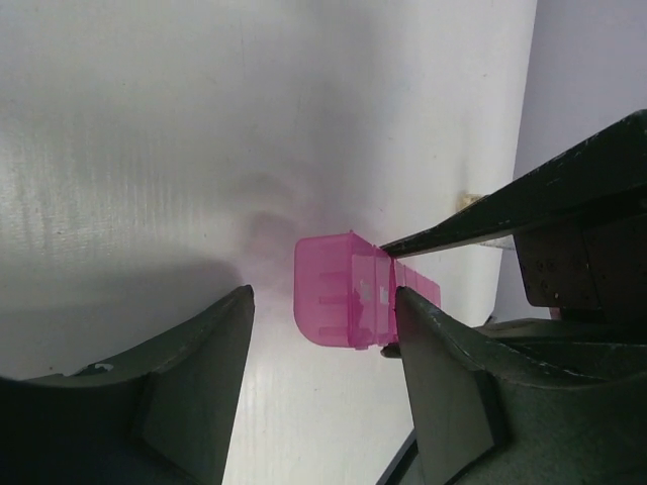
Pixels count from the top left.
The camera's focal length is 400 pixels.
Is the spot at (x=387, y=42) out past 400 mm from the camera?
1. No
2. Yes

1

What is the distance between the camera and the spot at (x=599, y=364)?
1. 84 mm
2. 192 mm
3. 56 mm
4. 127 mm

4

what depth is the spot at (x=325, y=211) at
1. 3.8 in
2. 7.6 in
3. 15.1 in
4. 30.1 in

2

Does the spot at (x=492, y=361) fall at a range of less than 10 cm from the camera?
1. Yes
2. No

1

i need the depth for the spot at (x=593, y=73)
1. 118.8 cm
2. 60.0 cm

2

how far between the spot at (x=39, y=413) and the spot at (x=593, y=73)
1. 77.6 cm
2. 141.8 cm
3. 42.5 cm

1

